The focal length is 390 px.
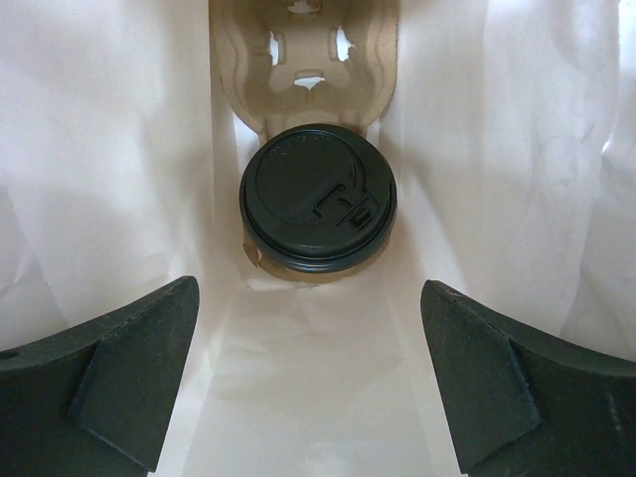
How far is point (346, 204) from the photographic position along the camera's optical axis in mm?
202

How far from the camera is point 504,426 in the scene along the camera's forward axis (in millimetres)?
85

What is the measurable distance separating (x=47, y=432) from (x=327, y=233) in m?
0.144

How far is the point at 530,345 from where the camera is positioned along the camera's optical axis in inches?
3.22

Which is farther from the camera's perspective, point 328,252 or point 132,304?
point 328,252

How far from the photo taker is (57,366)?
0.221 ft

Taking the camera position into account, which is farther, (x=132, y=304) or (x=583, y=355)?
(x=132, y=304)

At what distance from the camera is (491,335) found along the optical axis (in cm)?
9.1

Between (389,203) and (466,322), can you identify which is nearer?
(466,322)

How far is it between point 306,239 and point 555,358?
13.2cm

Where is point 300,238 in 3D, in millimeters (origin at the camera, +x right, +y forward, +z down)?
(-8, 194, 0)

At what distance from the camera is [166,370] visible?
0.116m

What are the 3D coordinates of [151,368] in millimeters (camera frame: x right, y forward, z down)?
(-45, 105, 36)

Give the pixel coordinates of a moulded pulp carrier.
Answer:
[303,60]

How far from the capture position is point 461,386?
0.109 meters

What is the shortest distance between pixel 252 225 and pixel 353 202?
53mm

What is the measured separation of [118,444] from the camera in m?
0.088
